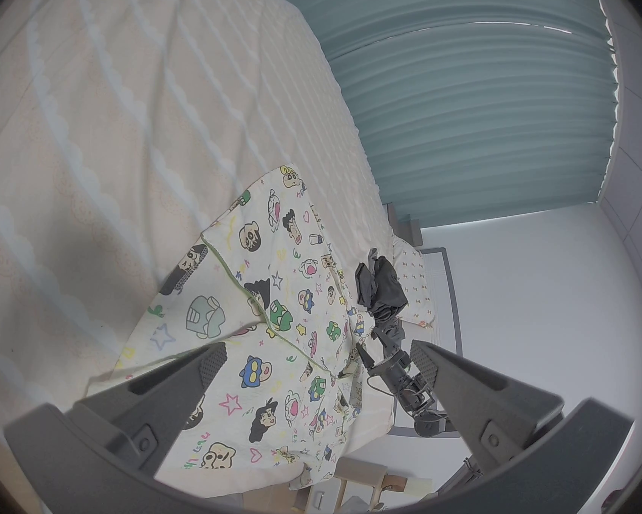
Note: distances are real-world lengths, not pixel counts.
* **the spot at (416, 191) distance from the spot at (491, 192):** 71.4 centimeters.
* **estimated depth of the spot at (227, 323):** 20.0 centimeters.
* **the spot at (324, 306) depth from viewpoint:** 40.7 centimeters.
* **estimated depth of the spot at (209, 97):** 19.2 centimeters.
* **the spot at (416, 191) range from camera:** 158.1 centimeters.
